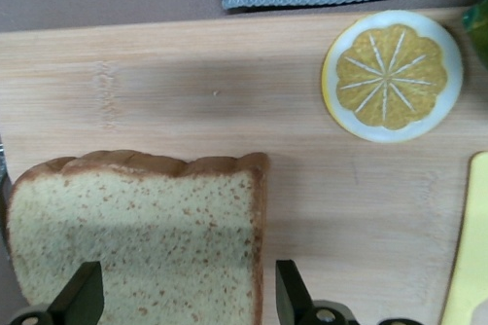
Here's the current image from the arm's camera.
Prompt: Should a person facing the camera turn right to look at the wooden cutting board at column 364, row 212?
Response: no

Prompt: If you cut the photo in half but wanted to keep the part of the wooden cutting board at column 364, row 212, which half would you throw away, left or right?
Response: left

